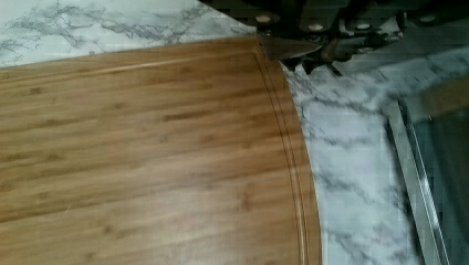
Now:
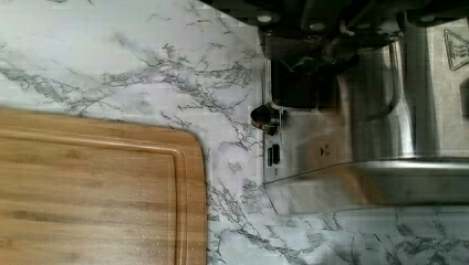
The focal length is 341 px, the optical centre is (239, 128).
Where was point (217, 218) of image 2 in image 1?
[295, 94]
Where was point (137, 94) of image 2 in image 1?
[209, 20]
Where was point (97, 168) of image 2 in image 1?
[205, 75]
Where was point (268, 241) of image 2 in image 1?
[337, 101]
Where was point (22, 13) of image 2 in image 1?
out of view
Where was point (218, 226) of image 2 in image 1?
[298, 100]
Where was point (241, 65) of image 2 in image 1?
out of view
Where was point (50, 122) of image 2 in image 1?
[161, 52]
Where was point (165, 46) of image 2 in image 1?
out of view
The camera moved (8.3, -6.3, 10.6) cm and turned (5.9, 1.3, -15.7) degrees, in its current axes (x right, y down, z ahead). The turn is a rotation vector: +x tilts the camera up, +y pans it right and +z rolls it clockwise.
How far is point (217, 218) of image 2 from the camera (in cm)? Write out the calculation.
Match in image 1: (295, 94)
Lens distortion: small
Corrected for the turn = (295, 94) rotated by (-5.9, -1.3, 15.7) degrees = (289, 144)
Shift in y = 144 − 218 = -74 px
Pixels from centre = 144 − 128 = 16 px
Depth = (focal length × move down − pixels from centre × move ahead) ÷ shift = (341 × (-6.3) − 16 × 10.6) ÷ (-74) = (-2148.3 − 169.6) ÷ (-74) = -2317.9 ÷ (-74) = 31.3 cm
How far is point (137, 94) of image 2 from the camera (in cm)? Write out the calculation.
Match in image 1: (209, 20)
Lens distortion: small
Corrected for the turn = (209, 20) rotated by (-5.9, -1.3, 15.7) degrees = (227, 52)
Shift in x = 227 − 137 = 90 px
Pixels from centre = 227 − 239 = -12 px
Depth = (focal length × move right − pixels from centre × move ahead) ÷ shift = (341 × 8.3 − (-12) × 10.6) ÷ 90 = (2830.3 − (-127.2)) ÷ 90 = 2957.5 ÷ 90 = 32.9 cm
